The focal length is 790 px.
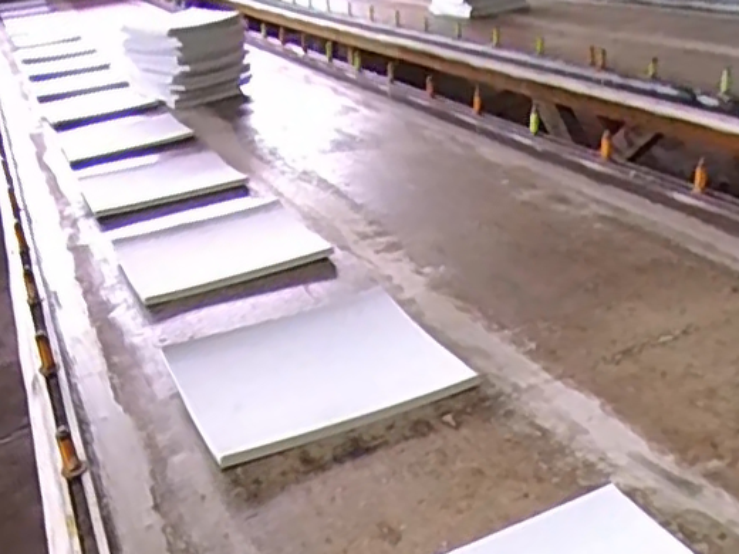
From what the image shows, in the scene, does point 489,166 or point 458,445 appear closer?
point 458,445

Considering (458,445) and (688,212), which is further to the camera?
(688,212)

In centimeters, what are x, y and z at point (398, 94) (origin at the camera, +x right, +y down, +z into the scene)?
(7.0, -44.4, 193.4)

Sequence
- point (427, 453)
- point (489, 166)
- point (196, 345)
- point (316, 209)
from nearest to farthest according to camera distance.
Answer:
1. point (427, 453)
2. point (196, 345)
3. point (316, 209)
4. point (489, 166)

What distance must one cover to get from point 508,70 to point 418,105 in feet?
1.252

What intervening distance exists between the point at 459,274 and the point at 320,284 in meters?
0.183

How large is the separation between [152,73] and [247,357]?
1.516 metres

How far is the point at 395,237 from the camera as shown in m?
1.183

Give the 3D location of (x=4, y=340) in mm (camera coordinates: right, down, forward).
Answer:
(-1254, 218, 2662)

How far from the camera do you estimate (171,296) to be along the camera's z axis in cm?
103.4

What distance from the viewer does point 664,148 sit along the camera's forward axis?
1837mm

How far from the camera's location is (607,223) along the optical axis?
3.814 ft

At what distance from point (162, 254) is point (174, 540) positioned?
1.972 feet

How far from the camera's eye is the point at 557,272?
40.68 inches

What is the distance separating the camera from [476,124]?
5.338ft

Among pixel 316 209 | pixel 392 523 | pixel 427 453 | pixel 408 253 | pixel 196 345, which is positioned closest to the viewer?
pixel 392 523

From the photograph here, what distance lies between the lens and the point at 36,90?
2.340m

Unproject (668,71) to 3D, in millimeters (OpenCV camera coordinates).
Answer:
(623, -428, 1688)

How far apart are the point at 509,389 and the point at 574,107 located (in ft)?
4.600

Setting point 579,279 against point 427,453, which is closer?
point 427,453

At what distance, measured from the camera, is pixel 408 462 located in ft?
2.346

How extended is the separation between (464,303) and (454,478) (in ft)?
1.035

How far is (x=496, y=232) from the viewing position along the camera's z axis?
117.5 cm
